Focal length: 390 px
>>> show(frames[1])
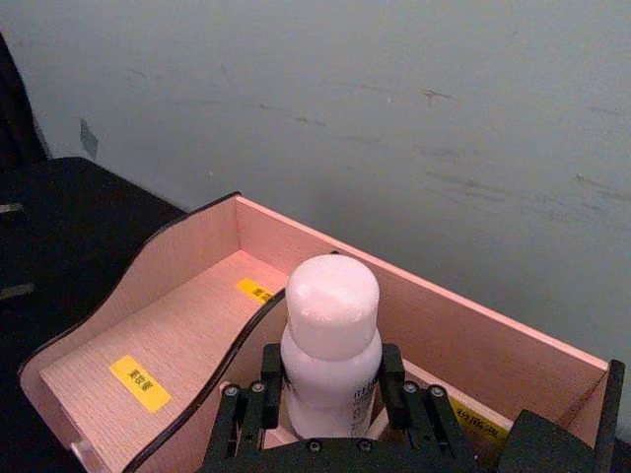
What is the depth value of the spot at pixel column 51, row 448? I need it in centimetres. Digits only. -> 28.4
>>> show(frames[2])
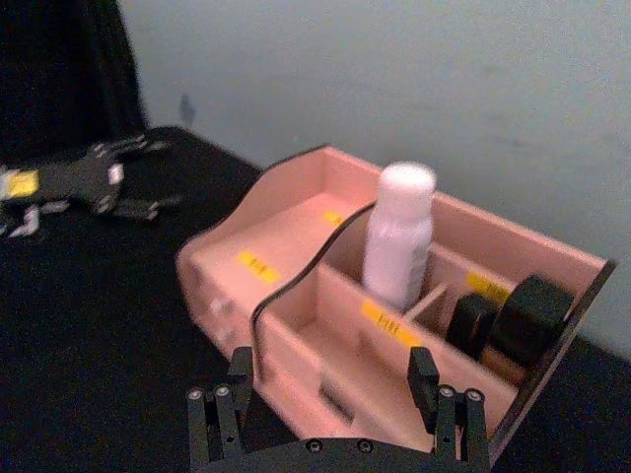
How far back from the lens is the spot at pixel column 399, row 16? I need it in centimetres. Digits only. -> 38.8
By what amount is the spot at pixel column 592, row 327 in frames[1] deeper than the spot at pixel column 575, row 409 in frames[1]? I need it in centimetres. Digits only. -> 8.1
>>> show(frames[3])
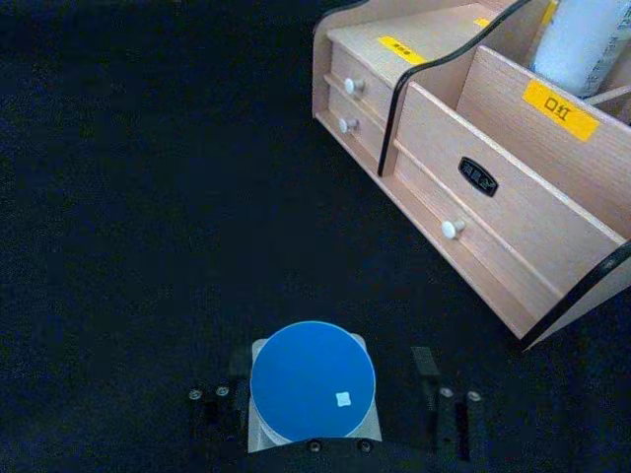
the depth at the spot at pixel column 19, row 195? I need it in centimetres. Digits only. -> 30.1
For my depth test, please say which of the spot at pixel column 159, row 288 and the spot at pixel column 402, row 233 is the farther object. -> spot at pixel column 402, row 233
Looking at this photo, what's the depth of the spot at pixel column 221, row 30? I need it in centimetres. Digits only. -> 50.8
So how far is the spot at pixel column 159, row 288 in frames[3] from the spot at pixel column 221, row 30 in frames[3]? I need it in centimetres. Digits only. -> 39.9
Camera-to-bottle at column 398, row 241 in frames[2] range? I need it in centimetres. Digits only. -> 25.2
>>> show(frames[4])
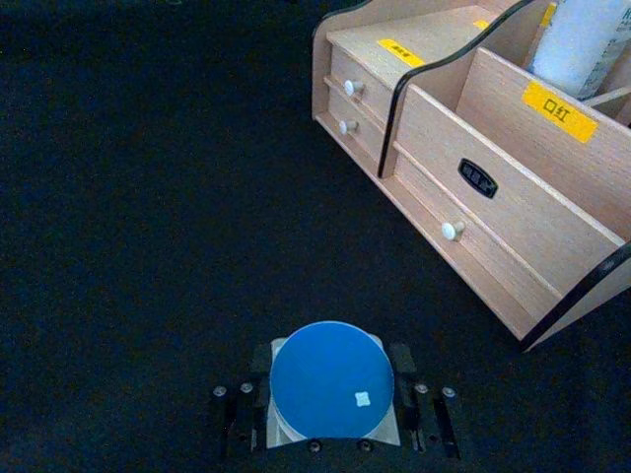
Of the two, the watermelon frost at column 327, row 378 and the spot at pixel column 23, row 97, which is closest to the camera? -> watermelon frost at column 327, row 378
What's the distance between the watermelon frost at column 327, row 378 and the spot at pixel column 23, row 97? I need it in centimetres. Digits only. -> 43.4
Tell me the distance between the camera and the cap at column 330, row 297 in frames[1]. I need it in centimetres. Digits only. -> 13.1
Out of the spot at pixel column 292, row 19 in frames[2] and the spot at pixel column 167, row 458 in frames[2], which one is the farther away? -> spot at pixel column 292, row 19 in frames[2]
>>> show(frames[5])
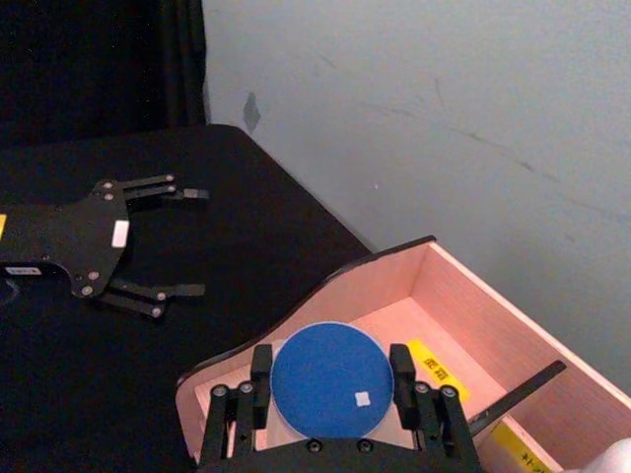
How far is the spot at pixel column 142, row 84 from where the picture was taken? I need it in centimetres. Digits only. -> 77.2
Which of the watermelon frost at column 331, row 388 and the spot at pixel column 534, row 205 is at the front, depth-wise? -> watermelon frost at column 331, row 388
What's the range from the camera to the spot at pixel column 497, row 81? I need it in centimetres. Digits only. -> 29.4
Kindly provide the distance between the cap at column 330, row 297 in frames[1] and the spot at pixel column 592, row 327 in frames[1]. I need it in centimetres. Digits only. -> 25.4
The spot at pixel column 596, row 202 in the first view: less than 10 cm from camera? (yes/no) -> no
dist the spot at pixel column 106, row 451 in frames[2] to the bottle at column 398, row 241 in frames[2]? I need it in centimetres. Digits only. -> 26.7
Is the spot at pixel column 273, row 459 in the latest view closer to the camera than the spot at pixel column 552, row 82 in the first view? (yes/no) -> yes
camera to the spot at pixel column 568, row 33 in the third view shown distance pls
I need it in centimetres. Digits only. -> 22.4
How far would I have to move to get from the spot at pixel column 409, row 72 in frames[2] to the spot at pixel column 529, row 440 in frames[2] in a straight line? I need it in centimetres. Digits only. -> 35.6
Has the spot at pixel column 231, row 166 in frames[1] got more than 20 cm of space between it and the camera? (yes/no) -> yes
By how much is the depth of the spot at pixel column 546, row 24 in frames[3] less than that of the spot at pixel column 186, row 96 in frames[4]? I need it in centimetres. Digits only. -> 12.7
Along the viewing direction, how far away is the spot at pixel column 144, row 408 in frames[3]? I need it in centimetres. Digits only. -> 20.6
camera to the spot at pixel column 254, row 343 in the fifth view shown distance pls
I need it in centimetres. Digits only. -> 23.4
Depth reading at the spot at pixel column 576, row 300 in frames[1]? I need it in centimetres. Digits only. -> 28.0
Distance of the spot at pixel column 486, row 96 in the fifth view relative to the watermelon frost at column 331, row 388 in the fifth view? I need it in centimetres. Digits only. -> 26.6
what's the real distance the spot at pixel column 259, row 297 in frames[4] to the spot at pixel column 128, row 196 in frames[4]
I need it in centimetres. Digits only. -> 14.4
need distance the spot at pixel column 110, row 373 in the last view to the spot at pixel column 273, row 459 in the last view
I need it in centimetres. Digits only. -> 27.0
